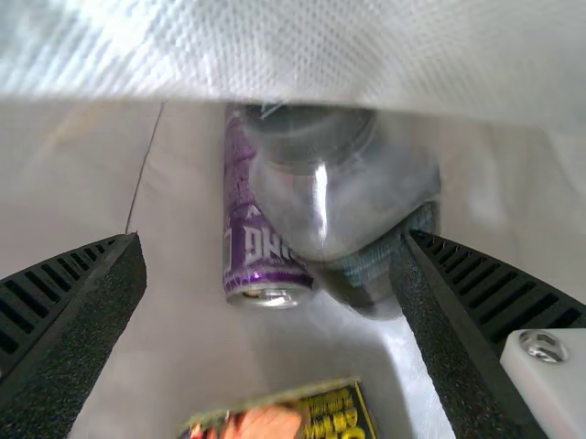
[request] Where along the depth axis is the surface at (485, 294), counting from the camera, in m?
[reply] 0.081 m
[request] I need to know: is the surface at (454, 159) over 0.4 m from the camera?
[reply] no
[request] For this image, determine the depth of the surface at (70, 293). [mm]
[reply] 83 mm
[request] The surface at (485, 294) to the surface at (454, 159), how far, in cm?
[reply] 20.9 cm
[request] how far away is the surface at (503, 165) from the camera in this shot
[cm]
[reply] 25.6 cm
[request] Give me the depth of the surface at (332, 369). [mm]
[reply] 220 mm
